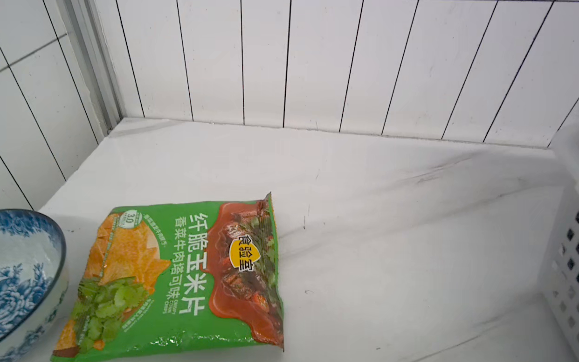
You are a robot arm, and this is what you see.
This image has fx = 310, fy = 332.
What is the depth value of the spot at (190, 341)? Roughly is fine. Answer: 174 mm
Who is nearer to the camera, the spot at (26, 177) or the spot at (485, 299)? Answer: the spot at (485, 299)
how far the spot at (333, 27) from the spot at (485, 299)
Roughly is fine. Answer: 299 mm
